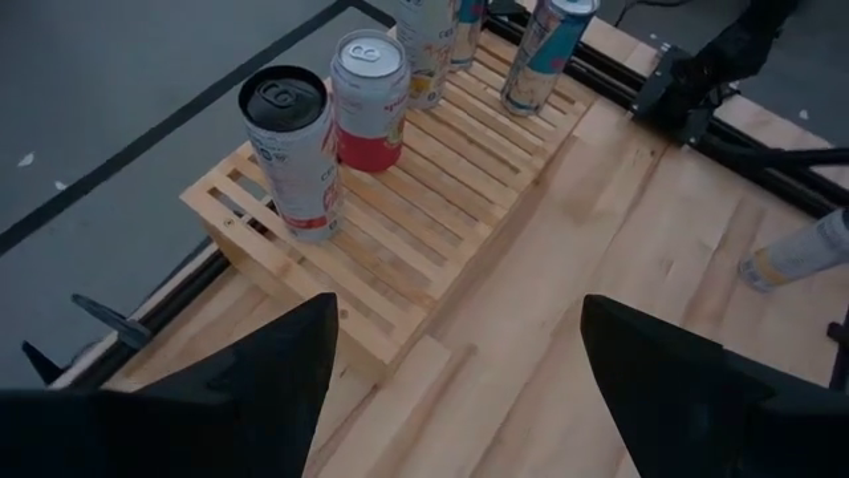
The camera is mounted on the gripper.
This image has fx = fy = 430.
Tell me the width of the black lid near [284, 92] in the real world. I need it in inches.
2 in
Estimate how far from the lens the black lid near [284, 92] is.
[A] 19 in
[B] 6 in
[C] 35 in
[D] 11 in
[D] 11 in
